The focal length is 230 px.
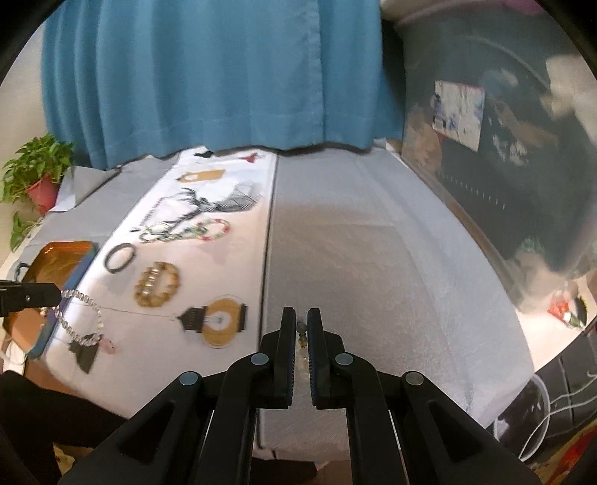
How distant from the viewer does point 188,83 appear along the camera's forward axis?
484 millimetres

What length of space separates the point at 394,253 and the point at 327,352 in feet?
0.799

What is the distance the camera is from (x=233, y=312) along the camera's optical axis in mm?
230

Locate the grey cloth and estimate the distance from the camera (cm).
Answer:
(373, 261), 28.5 cm

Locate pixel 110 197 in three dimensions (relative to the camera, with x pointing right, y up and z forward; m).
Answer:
(-0.518, 0.151, 0.460)

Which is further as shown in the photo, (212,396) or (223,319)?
(223,319)

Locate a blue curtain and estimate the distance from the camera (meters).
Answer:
(209, 75), 0.421 meters

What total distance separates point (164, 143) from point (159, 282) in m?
0.544

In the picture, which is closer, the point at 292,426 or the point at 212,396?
the point at 212,396

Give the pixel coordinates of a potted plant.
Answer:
[37,175]

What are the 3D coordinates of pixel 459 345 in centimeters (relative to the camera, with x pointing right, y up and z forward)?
(17.2, -9.9, 18.7)

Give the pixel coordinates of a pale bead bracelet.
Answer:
(302,338)

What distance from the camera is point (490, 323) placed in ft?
0.651

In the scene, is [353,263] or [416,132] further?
[416,132]

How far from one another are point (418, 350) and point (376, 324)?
0.053 m

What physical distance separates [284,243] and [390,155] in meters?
0.499

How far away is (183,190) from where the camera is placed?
445 mm

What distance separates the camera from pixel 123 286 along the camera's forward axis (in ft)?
0.810

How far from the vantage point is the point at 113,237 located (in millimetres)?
329

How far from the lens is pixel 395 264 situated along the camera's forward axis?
0.280 meters

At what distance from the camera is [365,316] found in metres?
0.225
